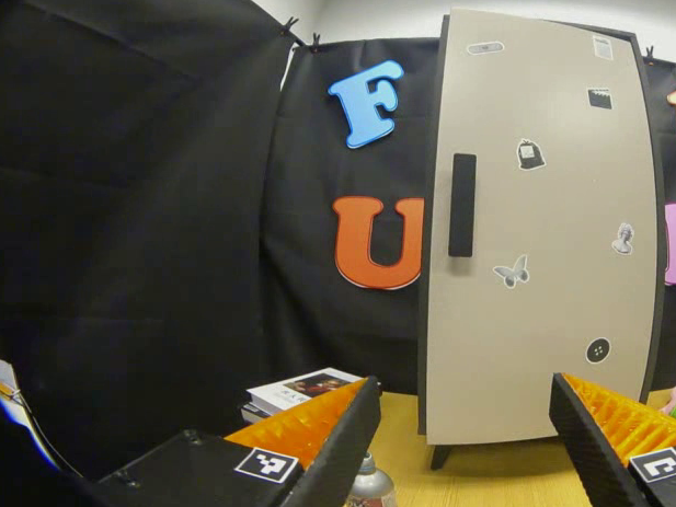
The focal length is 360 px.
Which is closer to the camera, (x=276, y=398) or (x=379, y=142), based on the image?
(x=276, y=398)

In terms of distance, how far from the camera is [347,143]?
106.8cm

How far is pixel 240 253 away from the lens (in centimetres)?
105.1

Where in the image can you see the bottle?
[373,499]

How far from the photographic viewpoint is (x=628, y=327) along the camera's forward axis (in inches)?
14.92

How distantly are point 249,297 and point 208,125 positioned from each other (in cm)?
58.0

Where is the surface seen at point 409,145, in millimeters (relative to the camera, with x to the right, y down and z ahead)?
(201, -371, 997)

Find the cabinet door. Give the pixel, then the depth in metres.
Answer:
(543, 233), 0.416 metres

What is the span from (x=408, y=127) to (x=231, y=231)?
64.4 cm

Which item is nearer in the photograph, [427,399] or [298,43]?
[427,399]

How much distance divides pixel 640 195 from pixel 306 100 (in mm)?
1080

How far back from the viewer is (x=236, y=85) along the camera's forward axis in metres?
0.970

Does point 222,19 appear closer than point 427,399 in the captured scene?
No

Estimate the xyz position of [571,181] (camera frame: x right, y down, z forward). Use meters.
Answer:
(0.322, -0.116, 0.402)

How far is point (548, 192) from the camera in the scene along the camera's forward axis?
412 millimetres

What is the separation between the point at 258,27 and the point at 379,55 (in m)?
0.471

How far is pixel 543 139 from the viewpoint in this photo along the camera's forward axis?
0.412 meters

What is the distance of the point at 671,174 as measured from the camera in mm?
667

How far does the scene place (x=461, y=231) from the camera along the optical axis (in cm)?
43.6
